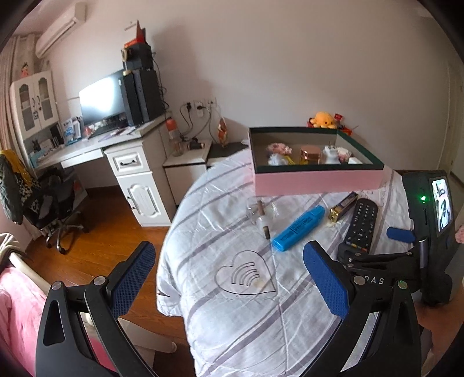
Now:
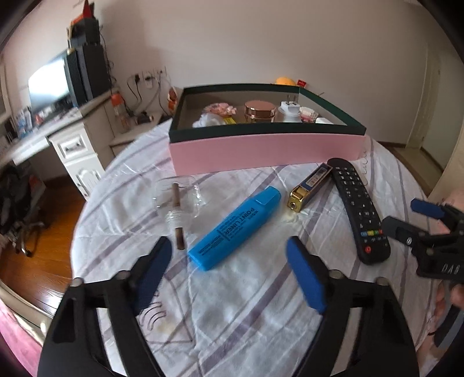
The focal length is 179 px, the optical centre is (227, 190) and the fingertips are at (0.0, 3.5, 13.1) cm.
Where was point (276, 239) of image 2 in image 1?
[322, 236]
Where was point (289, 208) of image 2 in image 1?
[329, 219]
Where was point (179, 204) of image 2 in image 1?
[264, 213]
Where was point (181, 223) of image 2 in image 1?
[267, 224]
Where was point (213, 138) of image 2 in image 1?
[281, 172]
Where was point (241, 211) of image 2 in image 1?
[302, 218]
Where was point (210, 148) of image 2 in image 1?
[280, 179]
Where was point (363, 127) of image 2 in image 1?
[382, 164]
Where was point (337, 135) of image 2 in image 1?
[363, 171]
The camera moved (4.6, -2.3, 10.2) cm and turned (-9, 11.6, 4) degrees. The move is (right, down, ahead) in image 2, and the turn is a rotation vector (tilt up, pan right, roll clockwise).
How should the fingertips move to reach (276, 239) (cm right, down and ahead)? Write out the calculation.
Same point in image 1: (322, 236)
Lens distortion: too large to triangulate
Depth ≈ 14.5 cm
Right of the camera ≈ 4.1 cm
Down from the camera ≈ 4.2 cm
Offset = (right, down, depth) - fingertips = (4.1, 4.2, 14.5) - (0.0, 3.5, 13.1) = (4.1, 0.7, 1.4) cm
Would closing now pinch that exact spot? maybe
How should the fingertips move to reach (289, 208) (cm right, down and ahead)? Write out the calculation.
Same point in image 1: (329, 219)
Lens distortion: too large to triangulate
Depth ≈ 17.0 cm
Right of the camera ≈ 6.1 cm
Down from the camera ≈ 1.7 cm
Offset = (right, down, depth) - fingertips = (6.1, 1.7, 17.0) - (0.0, 3.5, 13.1) = (6.1, -1.8, 3.9) cm
Would closing now pinch that exact spot? no
